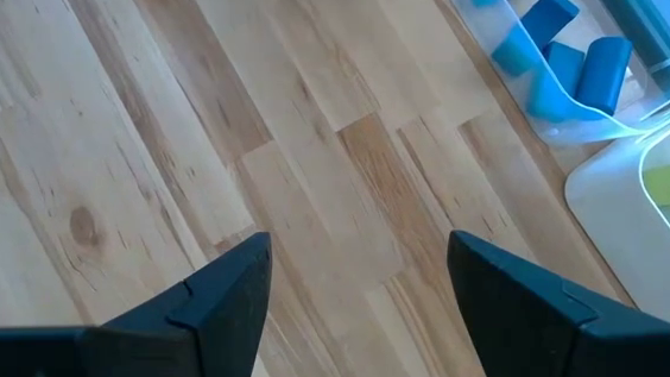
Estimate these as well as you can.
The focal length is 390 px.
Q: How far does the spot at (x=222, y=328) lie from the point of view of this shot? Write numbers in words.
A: seven centimetres
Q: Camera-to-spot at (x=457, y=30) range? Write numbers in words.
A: thirty-three centimetres
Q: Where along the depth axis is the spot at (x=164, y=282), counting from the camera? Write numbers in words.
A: twenty-eight centimetres
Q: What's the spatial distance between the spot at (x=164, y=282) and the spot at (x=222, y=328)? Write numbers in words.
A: twenty-four centimetres
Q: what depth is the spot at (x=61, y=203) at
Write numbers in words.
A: twenty-eight centimetres
